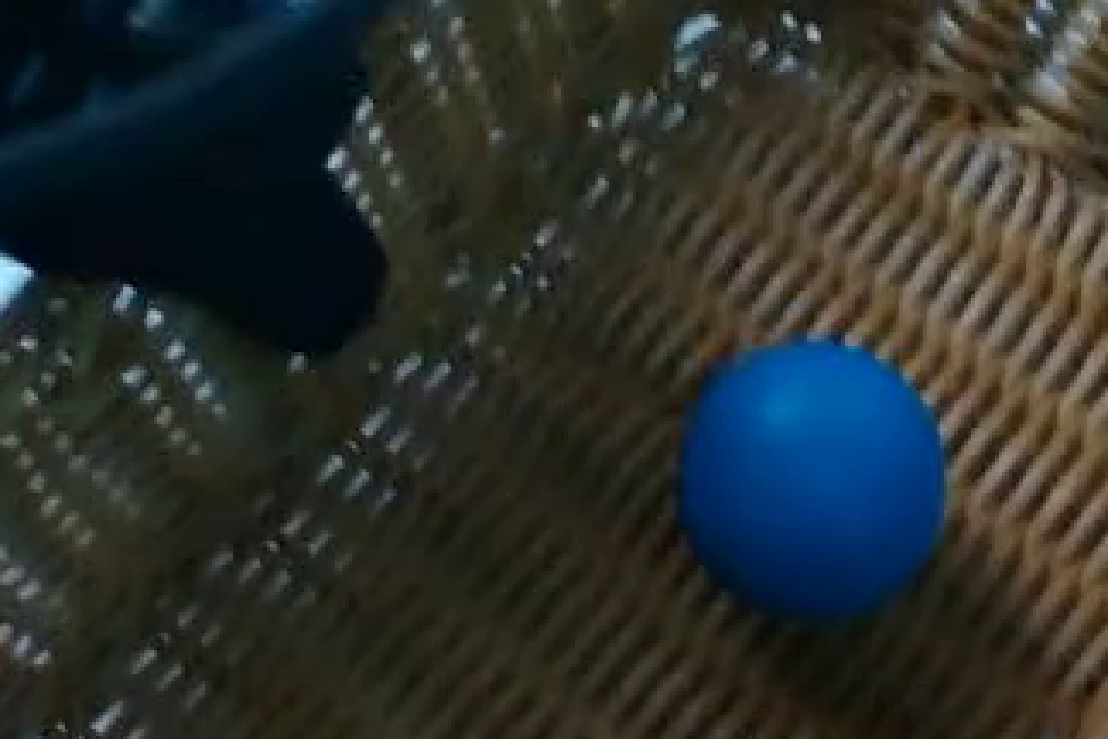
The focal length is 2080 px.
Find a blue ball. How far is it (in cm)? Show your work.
Position in the image: (812, 453)
Edge pixels: (812, 340), (812, 617)
Apparent size = 617 − 340 = 277 px
Real size ≈ 4.6 cm
Depth = focal length × real size ÷ apparent size = 2080 × 4.6 ÷ 277 = 34.5 cm
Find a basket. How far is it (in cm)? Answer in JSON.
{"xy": [866, 32], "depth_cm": 40.1}
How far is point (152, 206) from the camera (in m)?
0.272
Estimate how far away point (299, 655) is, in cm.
36.6
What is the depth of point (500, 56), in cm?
37.0
